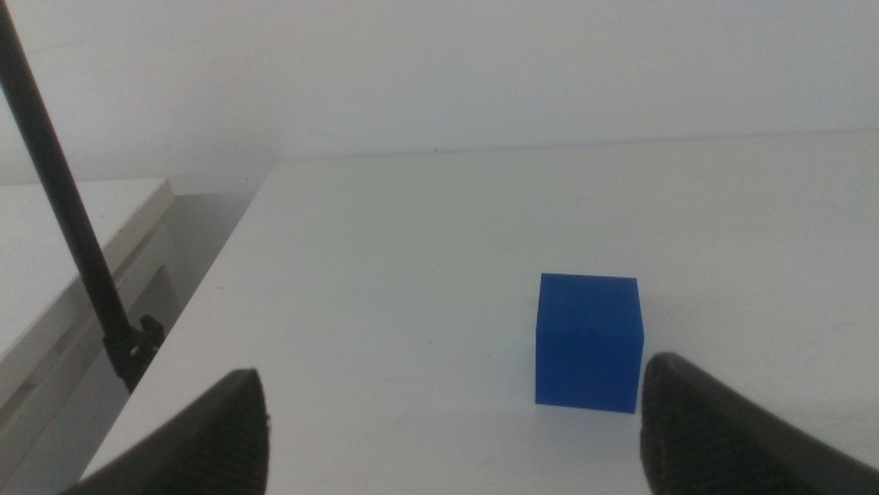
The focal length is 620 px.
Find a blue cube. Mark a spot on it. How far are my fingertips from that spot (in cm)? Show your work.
Where the fingertips would meet: pixel (460, 409), depth ≈ 11.9 cm
Blue cube: pixel (588, 341), depth ≈ 30.3 cm
Ahead = object depth - fingertip depth = 30.3 - 11.9 = 18.4 cm
Right of the fingertips ≈ 6.8 cm
Down from the fingertips ≈ 1.5 cm
Total distance = sqrt(ahead^2 + right^2 + down^2) = sqrt(18.4^2 + 6.8^2 + 1.5^2) = 19.7 cm
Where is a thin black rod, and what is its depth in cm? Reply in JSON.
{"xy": [67, 206], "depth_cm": 41.4}
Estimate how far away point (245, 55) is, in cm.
59.6
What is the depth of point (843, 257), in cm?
42.5
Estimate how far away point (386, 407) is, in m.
0.342
